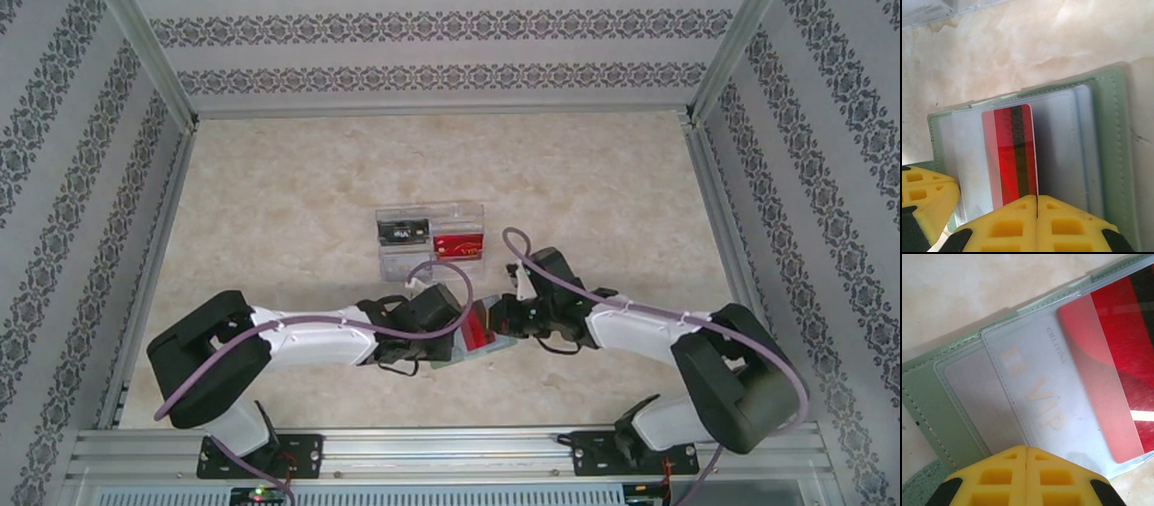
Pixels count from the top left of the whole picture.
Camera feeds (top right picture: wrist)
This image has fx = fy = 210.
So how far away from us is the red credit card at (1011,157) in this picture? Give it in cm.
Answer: about 10.8 centimetres
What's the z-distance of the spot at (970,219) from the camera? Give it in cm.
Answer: about 15.3 centimetres
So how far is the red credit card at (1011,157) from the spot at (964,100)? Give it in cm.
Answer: about 7.0 centimetres
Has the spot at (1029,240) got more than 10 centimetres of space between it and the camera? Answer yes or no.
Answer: no
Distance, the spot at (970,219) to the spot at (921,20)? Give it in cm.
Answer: about 16.7 centimetres
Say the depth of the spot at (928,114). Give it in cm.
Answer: about 17.6 centimetres
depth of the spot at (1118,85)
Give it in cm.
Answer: about 8.4 centimetres
